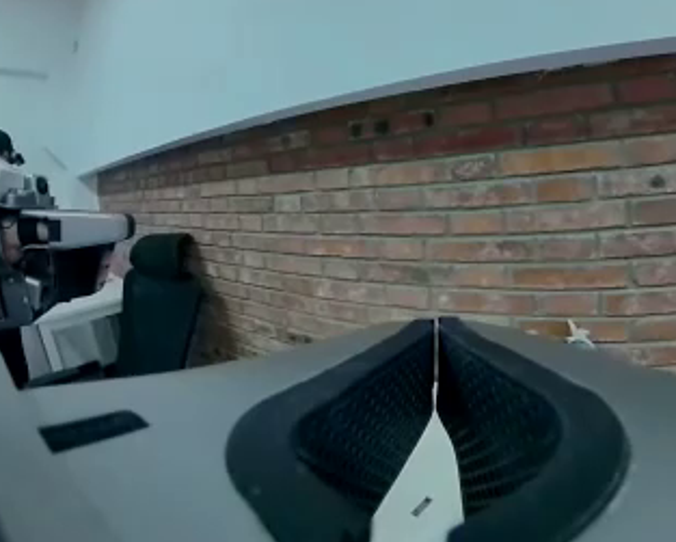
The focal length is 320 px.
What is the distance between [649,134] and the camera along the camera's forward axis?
374mm

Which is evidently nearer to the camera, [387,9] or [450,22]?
[450,22]

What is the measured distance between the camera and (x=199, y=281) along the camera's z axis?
127.2 centimetres

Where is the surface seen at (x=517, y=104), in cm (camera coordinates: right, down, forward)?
(33.8, -31.0, 50.7)

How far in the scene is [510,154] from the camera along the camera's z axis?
54.9 cm

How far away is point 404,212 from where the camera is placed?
0.737m

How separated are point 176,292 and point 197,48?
85.5 cm

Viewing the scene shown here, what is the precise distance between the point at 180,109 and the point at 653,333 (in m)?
1.383

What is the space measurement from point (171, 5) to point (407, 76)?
40.64 inches

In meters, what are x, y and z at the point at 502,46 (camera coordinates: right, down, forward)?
(0.243, -0.341, 0.379)

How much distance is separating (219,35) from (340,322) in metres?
0.872

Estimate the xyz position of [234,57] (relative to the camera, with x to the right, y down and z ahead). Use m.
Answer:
(-0.306, -0.531, 0.759)

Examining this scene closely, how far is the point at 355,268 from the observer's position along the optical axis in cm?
87.3

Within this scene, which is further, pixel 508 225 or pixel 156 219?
pixel 156 219

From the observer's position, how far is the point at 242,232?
1.136 meters

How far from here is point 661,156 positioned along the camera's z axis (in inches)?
14.67

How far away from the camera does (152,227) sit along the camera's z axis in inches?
64.17

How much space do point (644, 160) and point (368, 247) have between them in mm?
644

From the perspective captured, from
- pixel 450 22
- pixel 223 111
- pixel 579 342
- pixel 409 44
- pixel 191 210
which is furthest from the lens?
pixel 191 210

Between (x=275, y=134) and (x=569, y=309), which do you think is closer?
(x=569, y=309)

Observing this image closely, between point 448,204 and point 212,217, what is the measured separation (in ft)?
2.970

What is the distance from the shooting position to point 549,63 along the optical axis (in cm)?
38.4

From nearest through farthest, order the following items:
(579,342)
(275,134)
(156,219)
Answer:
(579,342) → (275,134) → (156,219)
